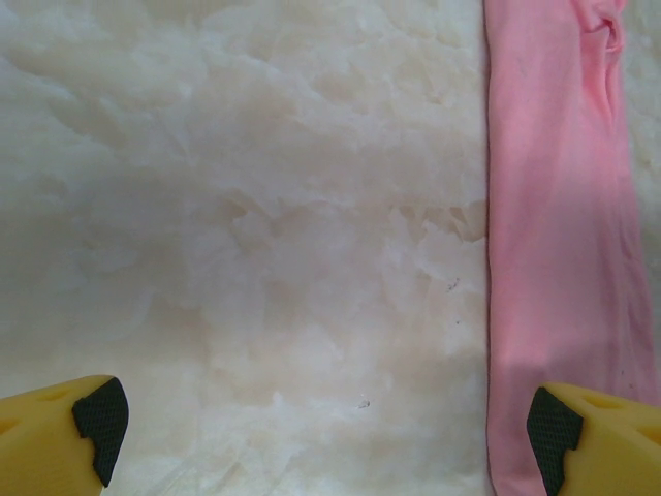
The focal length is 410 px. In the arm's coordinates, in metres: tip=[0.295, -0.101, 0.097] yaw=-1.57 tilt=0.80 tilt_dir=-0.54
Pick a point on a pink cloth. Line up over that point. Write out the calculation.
Pink cloth: pixel (572, 309)
Spot straight below the gripper: (230, 370)
Gap right in the image ≈ 0.212 m
Gap up in the image ≈ 0.031 m
Image right, in the arm's axes = (cos(yaw), sin(yaw)) = (cos(-1.57), sin(-1.57)) = (0.001, -1.000)
Image up, in the arm's axes = (-sin(yaw), cos(yaw)) = (1.000, 0.001)
Move = gap right · image right + gap up · image up = 0.212 · (0.001, -1.000) + 0.031 · (1.000, 0.001) = (0.031, -0.212) m
Goal = tip + move = (0.295, -0.101) + (0.031, -0.212) = (0.326, -0.313) m
Distance to move = √(0.031² + (-0.212)²) = 0.214 m
Lined up to begin with (within 0.02 m)? 0.214 ≥ 0.02, so no
